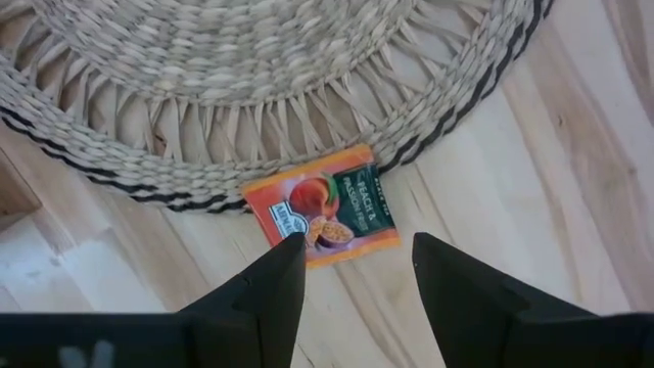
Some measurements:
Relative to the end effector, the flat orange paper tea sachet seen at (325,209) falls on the left.
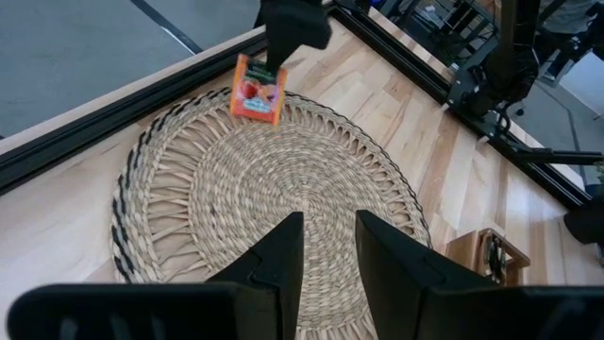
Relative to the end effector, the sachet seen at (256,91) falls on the left.
